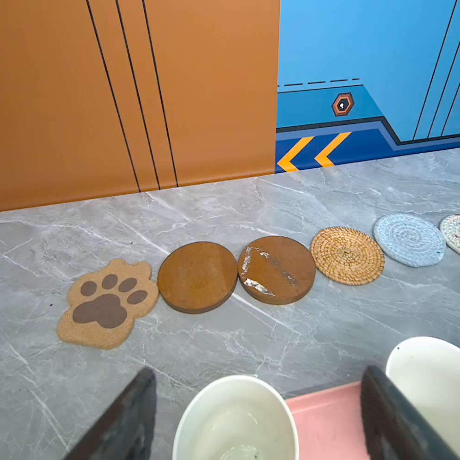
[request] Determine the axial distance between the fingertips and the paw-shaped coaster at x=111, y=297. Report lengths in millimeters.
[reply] 254mm.
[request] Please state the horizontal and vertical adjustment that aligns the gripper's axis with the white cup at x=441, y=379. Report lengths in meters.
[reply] Right 0.157m, then down 0.152m.
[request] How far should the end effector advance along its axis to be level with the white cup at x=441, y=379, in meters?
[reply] 0.111m.
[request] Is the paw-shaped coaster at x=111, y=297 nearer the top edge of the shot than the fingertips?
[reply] Yes.
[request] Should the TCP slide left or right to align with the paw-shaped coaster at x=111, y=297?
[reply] Left.
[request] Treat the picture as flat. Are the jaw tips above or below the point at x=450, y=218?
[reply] Below.
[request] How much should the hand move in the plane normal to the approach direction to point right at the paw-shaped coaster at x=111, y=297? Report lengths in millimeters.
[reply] Left 187mm, then down 190mm.
